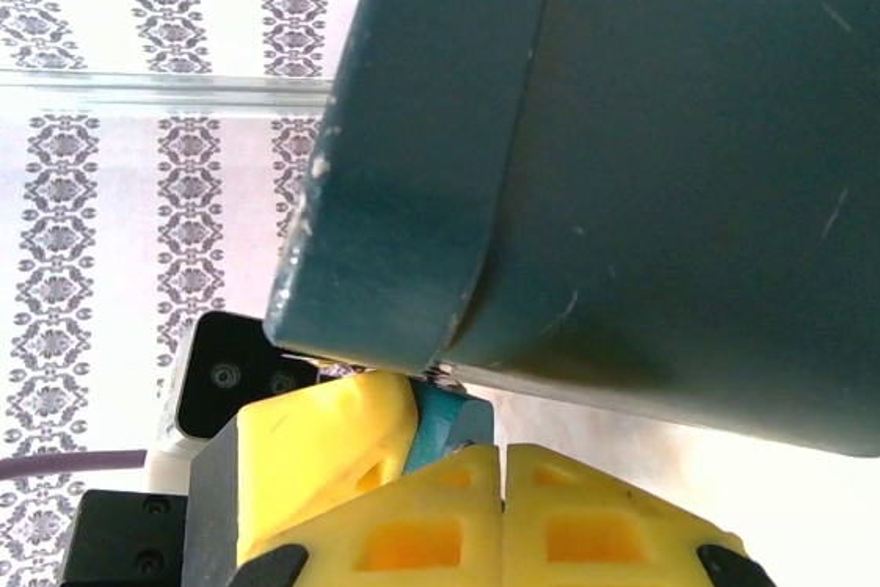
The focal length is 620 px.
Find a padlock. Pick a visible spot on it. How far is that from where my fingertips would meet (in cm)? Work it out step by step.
Where the fingertips would meet: pixel (506, 477), depth ~ 9.3 cm
Padlock: pixel (438, 422), depth ~ 11.2 cm
Forward = object depth - fingertip depth = 11.2 - 9.3 = 1.9 cm
Right of the fingertips ~ -1.2 cm
Down from the fingertips ~ -0.3 cm
Total distance = sqrt(forward**2 + right**2 + down**2) = sqrt(1.9**2 + (-1.2)**2 + (-0.3)**2) = 2.3 cm
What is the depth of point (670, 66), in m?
0.069
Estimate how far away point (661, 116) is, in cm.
6.8
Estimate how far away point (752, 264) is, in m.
0.070
